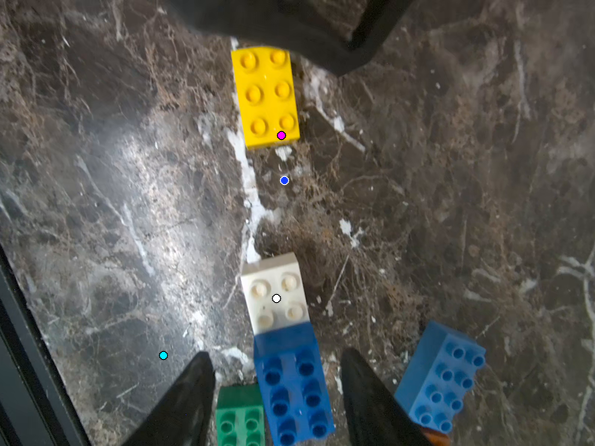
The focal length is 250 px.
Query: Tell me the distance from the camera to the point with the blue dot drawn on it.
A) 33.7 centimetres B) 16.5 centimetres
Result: B
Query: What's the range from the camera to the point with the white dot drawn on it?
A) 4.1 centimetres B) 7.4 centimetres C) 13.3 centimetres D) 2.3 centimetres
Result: C
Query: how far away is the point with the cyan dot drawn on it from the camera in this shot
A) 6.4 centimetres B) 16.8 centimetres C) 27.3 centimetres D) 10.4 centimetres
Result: B
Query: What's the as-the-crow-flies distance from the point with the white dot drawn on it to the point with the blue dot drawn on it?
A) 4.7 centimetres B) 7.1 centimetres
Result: B
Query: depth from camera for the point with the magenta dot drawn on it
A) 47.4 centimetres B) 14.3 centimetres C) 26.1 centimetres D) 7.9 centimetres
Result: B
